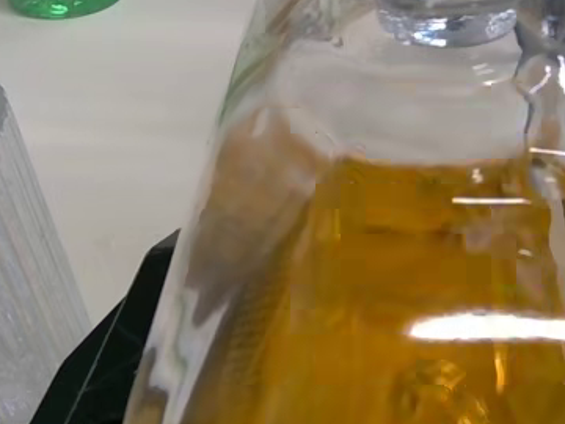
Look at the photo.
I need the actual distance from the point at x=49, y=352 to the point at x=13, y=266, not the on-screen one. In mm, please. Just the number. 26
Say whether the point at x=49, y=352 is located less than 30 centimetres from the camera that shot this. yep
